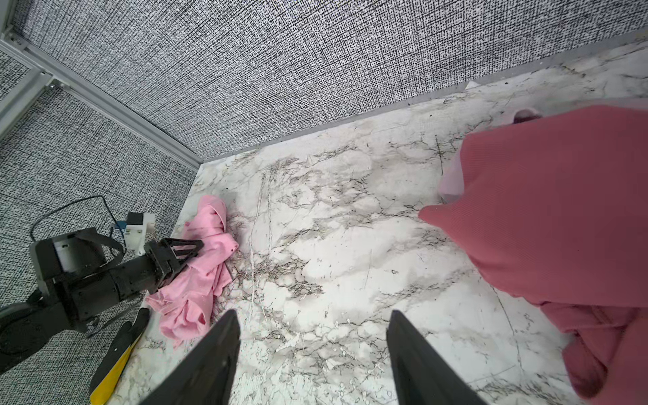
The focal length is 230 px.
Input: Where does the red cloth at pixel (x=547, y=220) sit, left or right, with respect to the gripper?
Output: Right.
Input: How far forward, along the gripper's axis, is the red cloth at pixel (x=547, y=220) from the tips of the jaws?
Output: ~8.5 cm.
